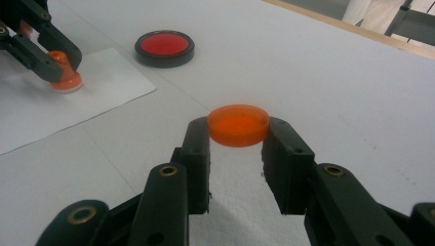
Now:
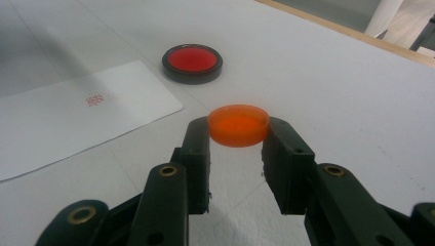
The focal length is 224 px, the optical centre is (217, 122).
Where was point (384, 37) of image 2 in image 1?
[361, 25]
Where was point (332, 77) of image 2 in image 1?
[300, 57]
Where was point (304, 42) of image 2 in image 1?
[275, 26]
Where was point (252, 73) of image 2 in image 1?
[224, 55]
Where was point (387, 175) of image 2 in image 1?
[345, 139]
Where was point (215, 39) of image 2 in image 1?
[189, 26]
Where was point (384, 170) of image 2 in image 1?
[342, 135]
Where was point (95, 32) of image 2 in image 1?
[67, 22]
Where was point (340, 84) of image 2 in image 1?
[307, 63]
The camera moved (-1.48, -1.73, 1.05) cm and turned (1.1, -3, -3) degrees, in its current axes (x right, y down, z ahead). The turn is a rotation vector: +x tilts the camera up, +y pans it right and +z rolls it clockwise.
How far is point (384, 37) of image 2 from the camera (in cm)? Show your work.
In image 1: (361, 25)
Lens distortion: small
With the camera's turn undone = (361, 25) rotated by (-1.1, 3, 3) degrees = (382, 35)
Disparity in x = 382 - 384 = -2 px, too small to triangulate
Depth ~ 183.1 cm
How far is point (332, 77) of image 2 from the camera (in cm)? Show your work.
In image 1: (300, 57)
Lens distortion: small
With the camera's turn undone = (300, 57) rotated by (-1.1, 3, 3) degrees = (316, 65)
Disparity in x = 316 - 332 = -16 px
Pixels from centre = 316 - 217 = 99 px
Depth = (focal length * move right - pixels from centre * move ahead) / disparity = (224 * (-1.48) - 99 * 1.05) / (-16) = (-331.52 - 103.95) / (-16) = -435.47 / (-16) = 27.2 cm
